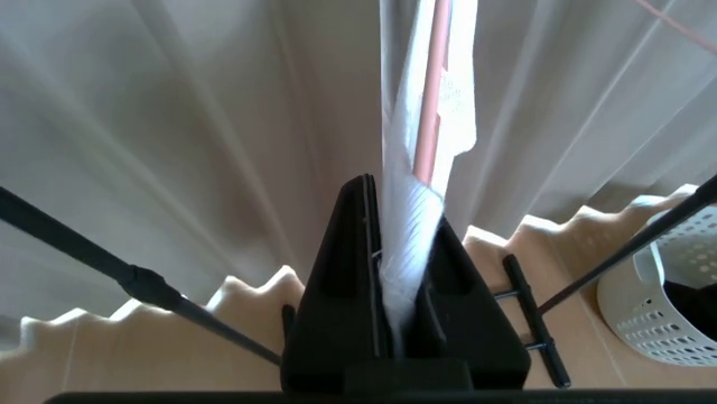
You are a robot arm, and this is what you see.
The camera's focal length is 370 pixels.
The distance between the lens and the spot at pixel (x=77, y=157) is 60.3 centimeters.
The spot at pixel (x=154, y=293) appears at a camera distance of 40.3 centimeters.
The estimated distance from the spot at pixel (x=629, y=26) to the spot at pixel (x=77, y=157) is 91.4 centimeters.
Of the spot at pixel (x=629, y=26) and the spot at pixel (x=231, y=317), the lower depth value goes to the spot at pixel (x=629, y=26).
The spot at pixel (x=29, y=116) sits 51.9 centimeters from the camera.
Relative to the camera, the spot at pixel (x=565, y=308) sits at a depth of 117.5 centimeters.
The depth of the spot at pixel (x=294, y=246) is 103.1 centimeters.
